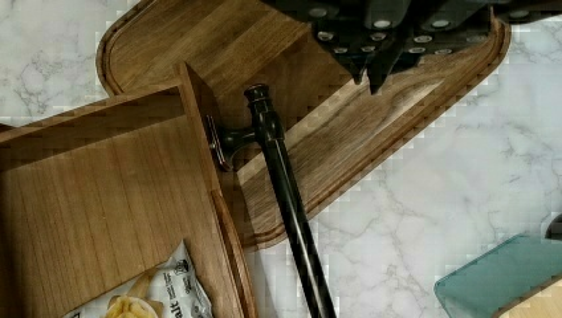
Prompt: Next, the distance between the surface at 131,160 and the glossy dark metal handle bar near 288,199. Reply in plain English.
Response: The direct distance between the surface at 131,160 and the glossy dark metal handle bar near 288,199 works out to 18.4 cm.

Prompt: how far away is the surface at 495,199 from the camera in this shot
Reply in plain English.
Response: In camera coordinates, the surface at 495,199 has a depth of 43.1 cm.

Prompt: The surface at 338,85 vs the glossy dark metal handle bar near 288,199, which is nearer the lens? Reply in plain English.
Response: Weighing the surface at 338,85 against the glossy dark metal handle bar near 288,199 for camera distance, the nearer is the glossy dark metal handle bar near 288,199.

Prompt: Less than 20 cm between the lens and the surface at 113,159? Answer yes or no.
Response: No

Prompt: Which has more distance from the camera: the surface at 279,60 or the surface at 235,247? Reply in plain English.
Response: Comparing the surface at 279,60 and the surface at 235,247, the more distant object is the surface at 279,60.

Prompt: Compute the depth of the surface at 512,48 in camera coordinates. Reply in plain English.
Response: By my estimate, the surface at 512,48 is 44.3 cm from the camera.

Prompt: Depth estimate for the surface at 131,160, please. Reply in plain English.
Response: From where the picture was taken, the surface at 131,160 is about 43.5 cm away.

